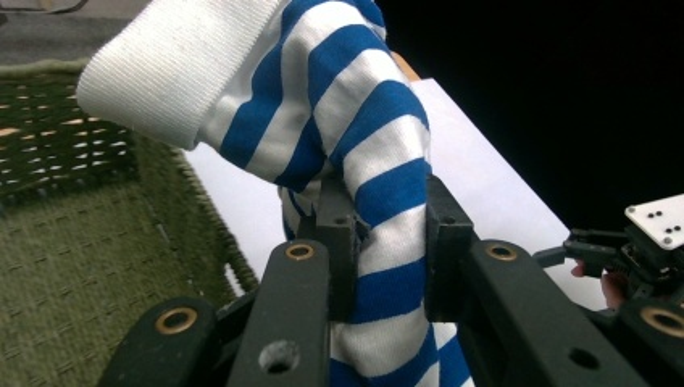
The spot at pixel [350, 44] — depth? (Unit: centimeters) Number only.
Answer: 8.8
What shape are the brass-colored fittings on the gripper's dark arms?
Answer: Round rings
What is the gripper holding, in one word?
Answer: Garment
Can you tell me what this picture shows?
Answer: A black gripper pinches a blue and white striped garment with a white ribbed edge above a white surface, with a green woven basket on the left and part of another gripper on the right.
i need the depth for the spot at pixel [71, 260]
(Unit: centimeters) Number only.
Answer: 25.7
Compute the depth of the white ribbed cuff located at [162, 68] in camera coordinates. (Unit: centimeters) Number only.
Answer: 9.4
For my depth test, please say which of the spot at pixel [225, 20] and the spot at pixel [504, 170] is the farther object.
Answer: spot at pixel [504, 170]
